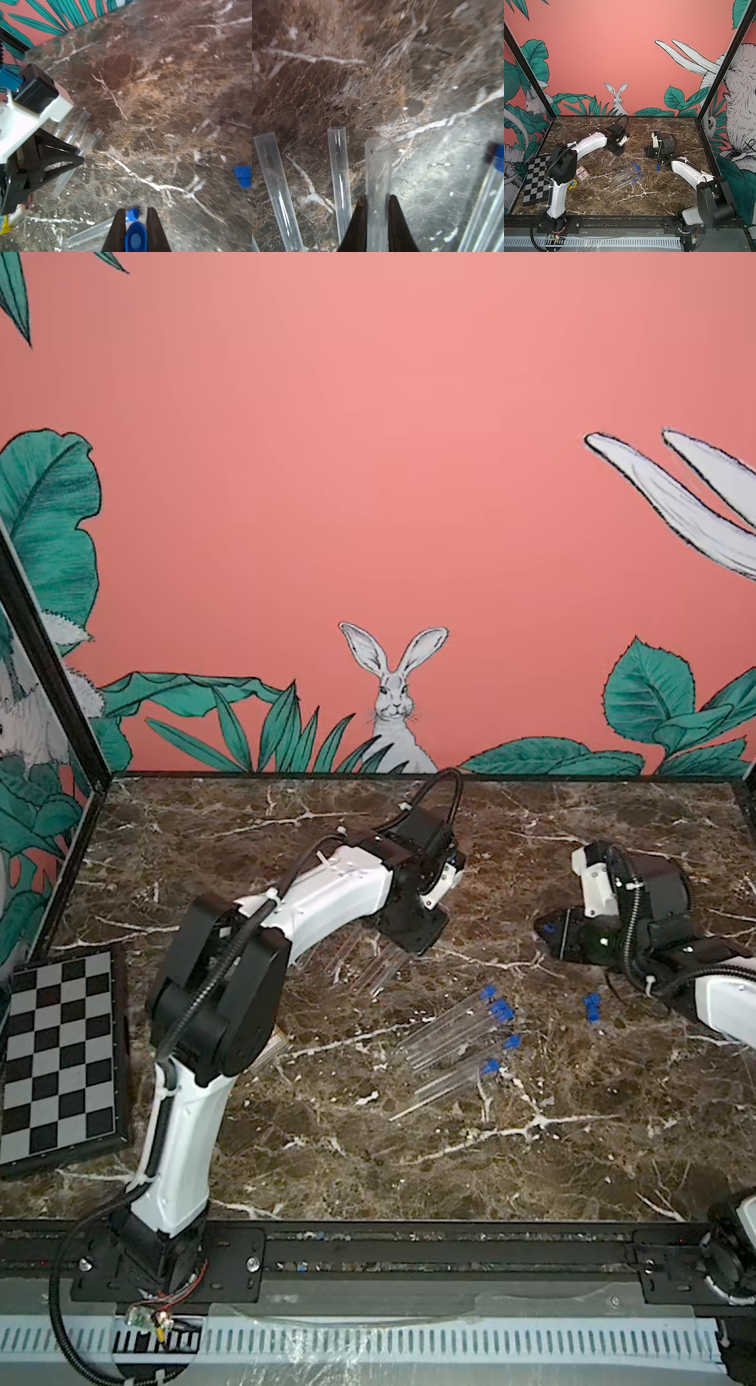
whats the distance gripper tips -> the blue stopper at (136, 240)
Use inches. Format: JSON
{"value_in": 0.8}
